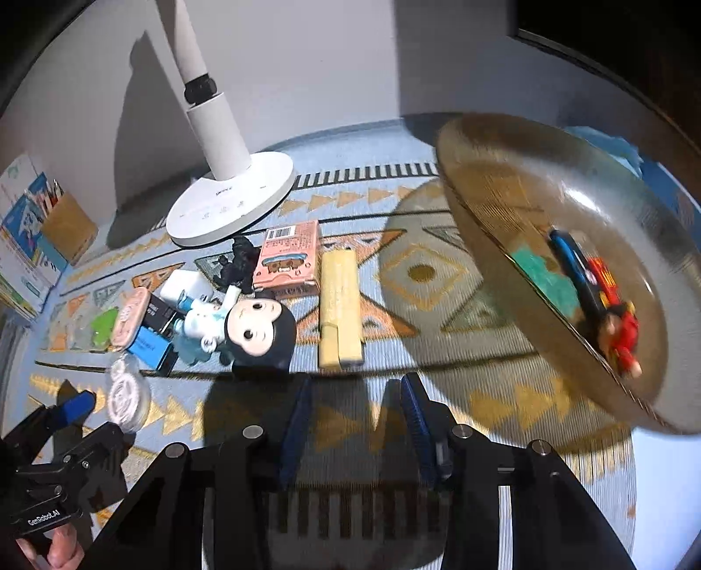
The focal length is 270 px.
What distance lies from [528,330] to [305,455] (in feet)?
0.379

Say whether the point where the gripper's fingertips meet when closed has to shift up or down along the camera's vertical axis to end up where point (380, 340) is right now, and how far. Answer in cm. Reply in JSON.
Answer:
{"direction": "up", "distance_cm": 2.0}

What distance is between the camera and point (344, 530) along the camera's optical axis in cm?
9.7

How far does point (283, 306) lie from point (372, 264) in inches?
2.83

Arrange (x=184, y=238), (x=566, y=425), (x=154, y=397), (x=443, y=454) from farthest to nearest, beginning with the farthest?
1. (x=184, y=238)
2. (x=154, y=397)
3. (x=566, y=425)
4. (x=443, y=454)

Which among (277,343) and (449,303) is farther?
(449,303)

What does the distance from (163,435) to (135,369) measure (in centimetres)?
5.9

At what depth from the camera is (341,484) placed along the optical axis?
0.111 m

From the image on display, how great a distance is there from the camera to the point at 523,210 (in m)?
0.187

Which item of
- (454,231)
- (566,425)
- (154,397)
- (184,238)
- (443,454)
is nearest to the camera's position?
(443,454)

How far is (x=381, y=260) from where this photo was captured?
0.182m

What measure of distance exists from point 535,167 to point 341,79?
0.233m

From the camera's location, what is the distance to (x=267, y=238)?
18.1cm

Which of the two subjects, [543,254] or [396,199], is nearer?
[543,254]

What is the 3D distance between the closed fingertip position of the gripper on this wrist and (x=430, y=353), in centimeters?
4.5

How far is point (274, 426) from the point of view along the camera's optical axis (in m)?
0.079

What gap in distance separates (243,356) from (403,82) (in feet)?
1.080

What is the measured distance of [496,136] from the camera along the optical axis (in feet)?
0.531

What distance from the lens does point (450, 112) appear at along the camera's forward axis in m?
0.258

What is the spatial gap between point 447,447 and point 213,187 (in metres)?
0.320

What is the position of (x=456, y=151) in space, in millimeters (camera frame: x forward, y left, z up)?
(140, -65, 101)

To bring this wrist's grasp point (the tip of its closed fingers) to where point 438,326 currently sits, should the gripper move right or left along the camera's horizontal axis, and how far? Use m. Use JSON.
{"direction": "right", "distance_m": 0.048}

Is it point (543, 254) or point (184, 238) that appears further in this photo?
point (184, 238)

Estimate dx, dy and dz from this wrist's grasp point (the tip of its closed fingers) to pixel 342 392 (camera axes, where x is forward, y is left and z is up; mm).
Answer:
(8, 7, -6)

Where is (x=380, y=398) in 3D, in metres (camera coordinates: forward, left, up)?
(0.133, -0.014, -0.045)

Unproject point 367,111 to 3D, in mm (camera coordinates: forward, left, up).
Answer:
(265, -17, 245)

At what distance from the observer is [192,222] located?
0.730 ft
